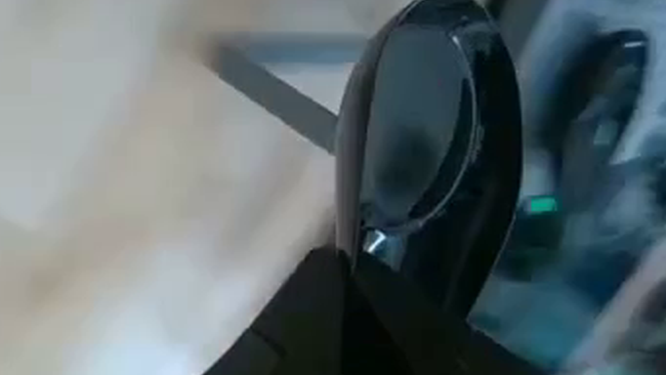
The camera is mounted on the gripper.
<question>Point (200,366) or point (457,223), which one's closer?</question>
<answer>point (457,223)</answer>
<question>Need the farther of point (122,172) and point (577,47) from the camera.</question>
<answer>point (122,172)</answer>
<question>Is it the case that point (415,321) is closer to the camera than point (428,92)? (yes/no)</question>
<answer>yes</answer>
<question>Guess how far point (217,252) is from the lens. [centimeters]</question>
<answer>35.8 centimetres</answer>
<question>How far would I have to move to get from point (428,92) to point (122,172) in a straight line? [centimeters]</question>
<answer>18.4 centimetres</answer>
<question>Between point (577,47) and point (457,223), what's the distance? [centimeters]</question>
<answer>11.2 centimetres</answer>
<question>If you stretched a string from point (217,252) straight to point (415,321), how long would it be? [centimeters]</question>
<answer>29.0 centimetres</answer>
